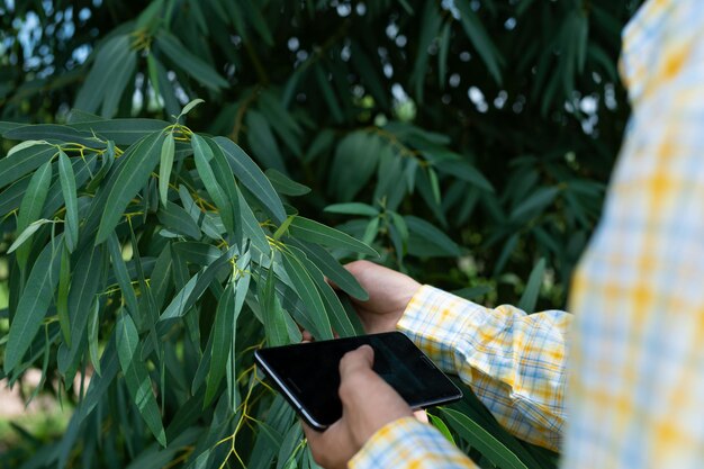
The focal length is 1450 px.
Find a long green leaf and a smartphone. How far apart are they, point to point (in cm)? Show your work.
Long green leaf: at (33, 304), depth ≈ 120.0 cm
Smartphone: at (322, 375), depth ≈ 103.8 cm
Gap in the image plane ≈ 24.5 cm
Depth gap = 120.0 - 103.8 = 16.2 cm
Total distance = √(gap in the image plane² + depth gap²) = √(24.5² + 16.2²) = 29.4 cm
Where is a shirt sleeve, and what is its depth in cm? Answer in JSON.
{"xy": [497, 358], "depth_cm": 129.6}
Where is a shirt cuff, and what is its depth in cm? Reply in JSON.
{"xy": [439, 323], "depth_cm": 133.0}
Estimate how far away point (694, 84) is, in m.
0.773
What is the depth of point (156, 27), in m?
1.696
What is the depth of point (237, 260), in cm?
121.8
